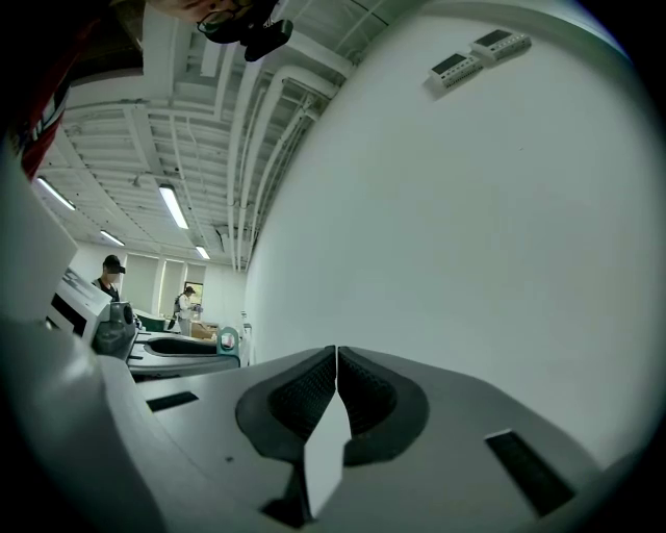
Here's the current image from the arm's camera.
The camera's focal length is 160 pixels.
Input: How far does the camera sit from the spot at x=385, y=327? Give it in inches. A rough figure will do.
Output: 9in.
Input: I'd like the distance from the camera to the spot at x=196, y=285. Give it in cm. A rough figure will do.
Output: Close to 447cm.
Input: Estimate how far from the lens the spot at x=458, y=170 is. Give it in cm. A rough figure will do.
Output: The depth is 15cm.
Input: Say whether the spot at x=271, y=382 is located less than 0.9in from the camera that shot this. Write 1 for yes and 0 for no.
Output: 0
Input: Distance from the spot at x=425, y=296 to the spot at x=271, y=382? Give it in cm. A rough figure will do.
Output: They're about 18cm apart.
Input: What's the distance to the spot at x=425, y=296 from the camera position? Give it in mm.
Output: Roughly 177mm.
